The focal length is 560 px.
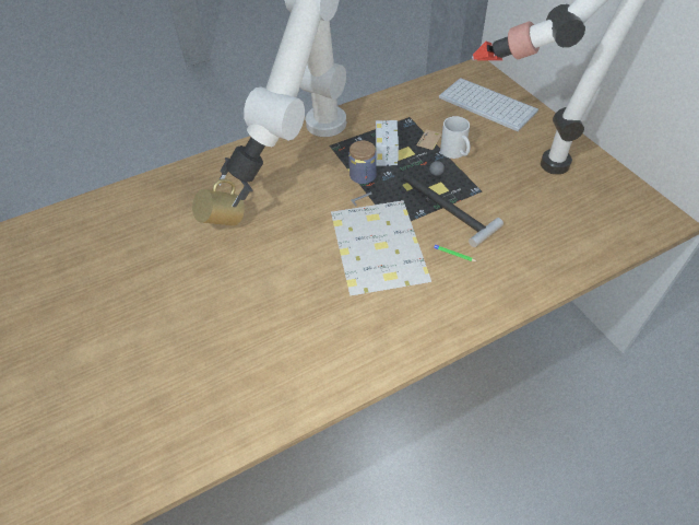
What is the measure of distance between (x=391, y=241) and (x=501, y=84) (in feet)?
2.699

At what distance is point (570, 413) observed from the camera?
6.079ft

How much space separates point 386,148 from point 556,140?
483 millimetres

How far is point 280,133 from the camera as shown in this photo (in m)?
1.319

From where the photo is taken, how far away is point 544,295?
136.4 centimetres

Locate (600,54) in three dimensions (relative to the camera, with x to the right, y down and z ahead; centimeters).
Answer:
(61.6, -51.1, 136.5)

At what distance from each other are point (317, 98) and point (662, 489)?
1.590 metres

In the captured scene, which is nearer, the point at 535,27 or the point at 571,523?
the point at 535,27

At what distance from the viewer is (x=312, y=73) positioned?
1.640 m

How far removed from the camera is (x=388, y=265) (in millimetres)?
1441

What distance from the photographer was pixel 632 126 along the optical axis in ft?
5.141

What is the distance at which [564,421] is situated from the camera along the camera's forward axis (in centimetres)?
183.7

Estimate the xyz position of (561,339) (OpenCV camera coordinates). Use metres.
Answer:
(0.777, 0.282, 2.032)

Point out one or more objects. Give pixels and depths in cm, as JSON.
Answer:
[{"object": "hammer", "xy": [457, 212], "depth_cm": 152.0}, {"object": "mug", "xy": [217, 206], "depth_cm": 142.2}, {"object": "box", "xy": [387, 142], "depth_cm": 163.4}]

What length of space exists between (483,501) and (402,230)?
0.872m

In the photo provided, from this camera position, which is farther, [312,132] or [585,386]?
[585,386]

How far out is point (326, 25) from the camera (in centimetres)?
152.2

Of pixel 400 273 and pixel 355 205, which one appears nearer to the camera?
pixel 400 273
